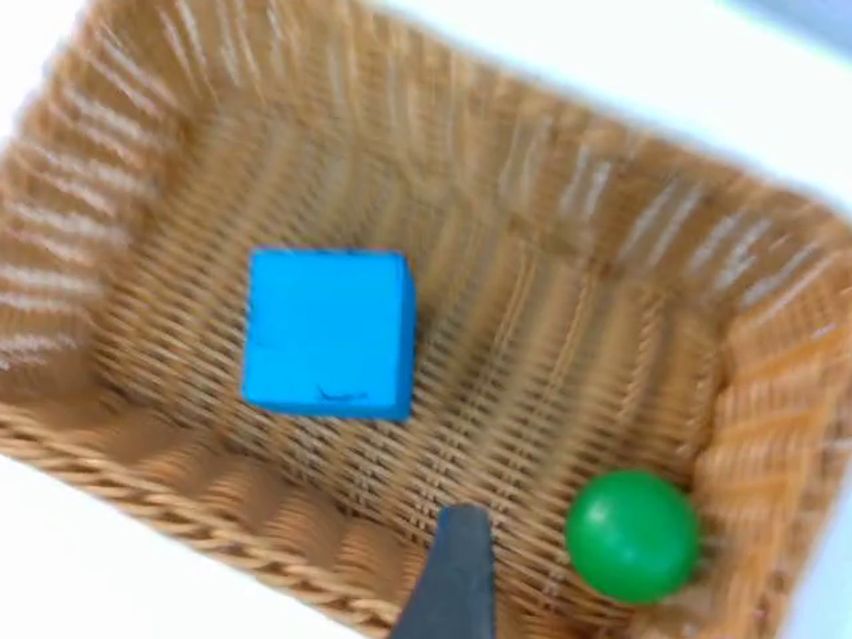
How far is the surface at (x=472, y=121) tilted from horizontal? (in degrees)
69
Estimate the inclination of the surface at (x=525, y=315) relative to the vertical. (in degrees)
88
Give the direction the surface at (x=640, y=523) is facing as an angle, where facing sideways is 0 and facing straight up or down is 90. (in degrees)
81
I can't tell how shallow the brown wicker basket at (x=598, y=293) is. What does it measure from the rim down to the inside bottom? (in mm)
55
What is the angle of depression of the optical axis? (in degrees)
81
